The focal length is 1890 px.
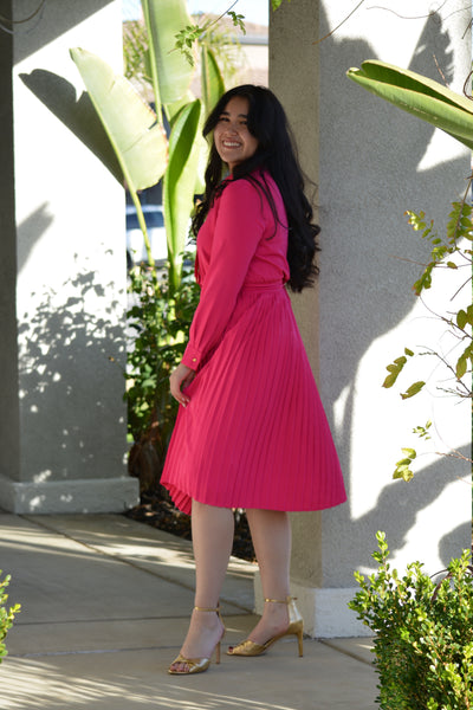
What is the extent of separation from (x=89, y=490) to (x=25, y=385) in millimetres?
767

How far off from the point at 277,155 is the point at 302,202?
0.21 metres

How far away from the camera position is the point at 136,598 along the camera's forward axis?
7955mm

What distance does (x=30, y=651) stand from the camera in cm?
645

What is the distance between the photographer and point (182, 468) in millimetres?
6150

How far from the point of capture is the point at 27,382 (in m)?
11.2

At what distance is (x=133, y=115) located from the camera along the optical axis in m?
11.6

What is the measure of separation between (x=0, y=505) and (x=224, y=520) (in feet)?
19.0

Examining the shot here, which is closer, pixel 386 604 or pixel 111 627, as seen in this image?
pixel 386 604

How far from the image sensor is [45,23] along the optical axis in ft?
36.7

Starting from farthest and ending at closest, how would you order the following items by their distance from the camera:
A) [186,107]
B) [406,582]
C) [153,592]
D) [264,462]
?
[186,107]
[153,592]
[264,462]
[406,582]

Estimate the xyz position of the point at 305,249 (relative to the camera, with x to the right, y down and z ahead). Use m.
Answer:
(0.23, -0.36, 6.41)

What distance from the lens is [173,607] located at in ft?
25.3

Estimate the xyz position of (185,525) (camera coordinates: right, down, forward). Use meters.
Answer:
(-0.30, 1.00, 11.08)

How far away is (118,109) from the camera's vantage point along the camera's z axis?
1143 centimetres

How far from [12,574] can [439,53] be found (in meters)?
3.20

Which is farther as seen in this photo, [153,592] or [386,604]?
[153,592]

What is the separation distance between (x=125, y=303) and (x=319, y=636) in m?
5.28

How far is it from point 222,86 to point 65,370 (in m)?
2.22

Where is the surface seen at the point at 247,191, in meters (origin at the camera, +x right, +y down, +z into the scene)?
(0.04, -0.52, 6.04)

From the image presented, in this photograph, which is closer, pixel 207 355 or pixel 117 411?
pixel 207 355

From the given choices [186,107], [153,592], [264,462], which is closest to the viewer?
[264,462]

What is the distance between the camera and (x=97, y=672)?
6.03 metres
